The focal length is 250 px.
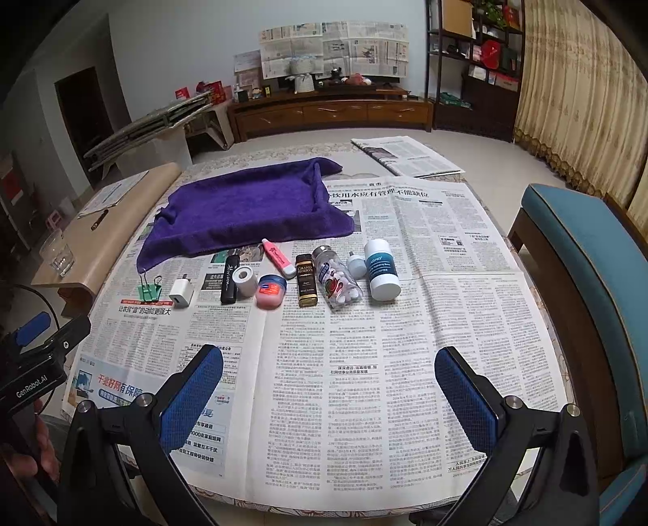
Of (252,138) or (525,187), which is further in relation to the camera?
(252,138)

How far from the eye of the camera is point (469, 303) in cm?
28.0

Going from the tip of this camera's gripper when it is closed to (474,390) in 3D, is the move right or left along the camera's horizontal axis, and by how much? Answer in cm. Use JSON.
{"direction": "right", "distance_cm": 4.9}

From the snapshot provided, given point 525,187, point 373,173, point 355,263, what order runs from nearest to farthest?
point 355,263 < point 373,173 < point 525,187

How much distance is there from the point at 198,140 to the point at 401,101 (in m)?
1.913

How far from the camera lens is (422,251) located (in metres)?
0.340

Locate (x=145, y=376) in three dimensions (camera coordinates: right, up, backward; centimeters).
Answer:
(-24.0, -13.1, -24.1)

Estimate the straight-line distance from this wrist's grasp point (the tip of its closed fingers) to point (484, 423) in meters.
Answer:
0.087

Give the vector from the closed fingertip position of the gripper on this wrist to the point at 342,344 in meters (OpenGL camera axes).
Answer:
(0.014, -0.038, -0.136)

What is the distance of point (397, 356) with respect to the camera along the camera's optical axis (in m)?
0.250

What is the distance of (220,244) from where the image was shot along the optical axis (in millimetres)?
371

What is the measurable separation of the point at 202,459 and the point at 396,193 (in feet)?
1.653

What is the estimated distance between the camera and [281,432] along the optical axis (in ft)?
0.675

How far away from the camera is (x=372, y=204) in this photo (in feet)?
1.407

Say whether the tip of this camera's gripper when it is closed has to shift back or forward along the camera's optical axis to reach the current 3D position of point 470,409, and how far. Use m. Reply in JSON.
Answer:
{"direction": "back", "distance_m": 0.061}

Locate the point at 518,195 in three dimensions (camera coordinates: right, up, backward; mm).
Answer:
(1250, 535, -1230)

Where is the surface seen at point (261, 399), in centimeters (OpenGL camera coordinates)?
(-7.0, -12.7, -22.9)

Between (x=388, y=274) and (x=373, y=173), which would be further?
(x=373, y=173)

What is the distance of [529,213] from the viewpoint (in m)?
0.649

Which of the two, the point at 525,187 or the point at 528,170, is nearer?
the point at 525,187

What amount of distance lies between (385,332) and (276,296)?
0.135 metres

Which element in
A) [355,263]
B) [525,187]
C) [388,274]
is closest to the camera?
[388,274]

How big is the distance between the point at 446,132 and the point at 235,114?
77.58 inches

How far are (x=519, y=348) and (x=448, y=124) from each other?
2453mm

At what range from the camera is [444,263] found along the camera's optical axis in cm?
32.5

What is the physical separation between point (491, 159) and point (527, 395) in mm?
2086

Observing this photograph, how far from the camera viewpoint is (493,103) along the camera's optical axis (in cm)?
163.8
